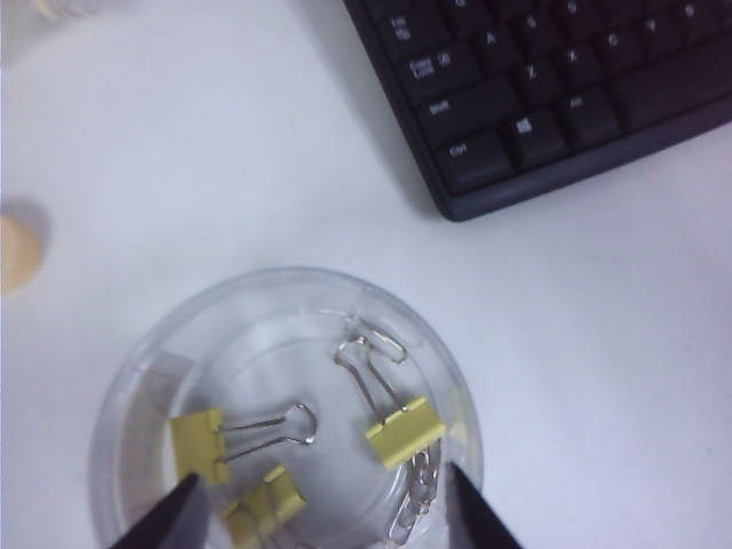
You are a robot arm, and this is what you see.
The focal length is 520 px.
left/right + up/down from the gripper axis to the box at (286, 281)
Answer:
Left by 28 mm and down by 23 mm
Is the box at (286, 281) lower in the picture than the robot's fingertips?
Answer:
No
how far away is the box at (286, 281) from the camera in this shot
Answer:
207 mm
